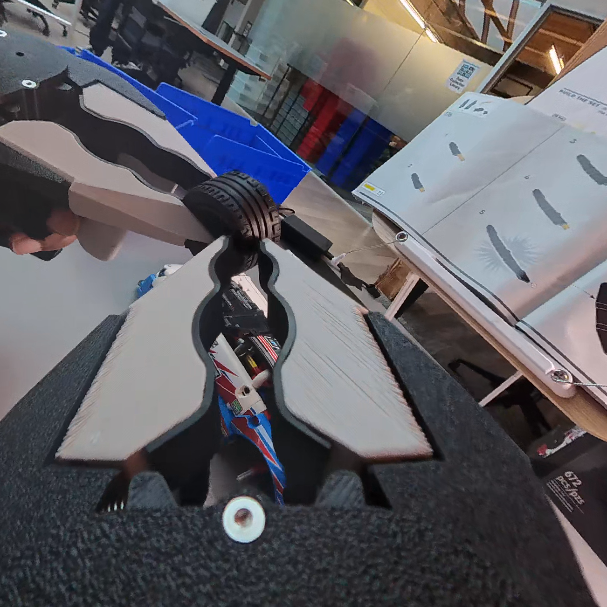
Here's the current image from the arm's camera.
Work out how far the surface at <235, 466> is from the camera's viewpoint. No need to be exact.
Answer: Roughly 29 centimetres
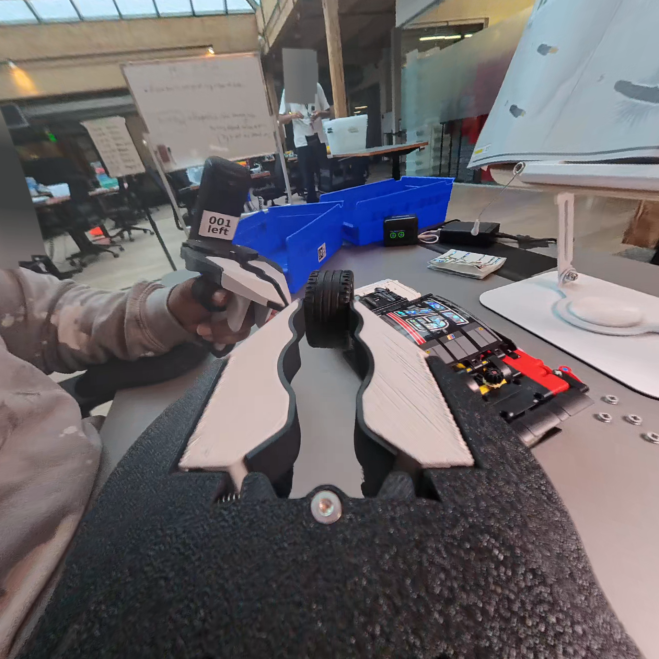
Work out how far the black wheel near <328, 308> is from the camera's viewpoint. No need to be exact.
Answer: Roughly 13 centimetres
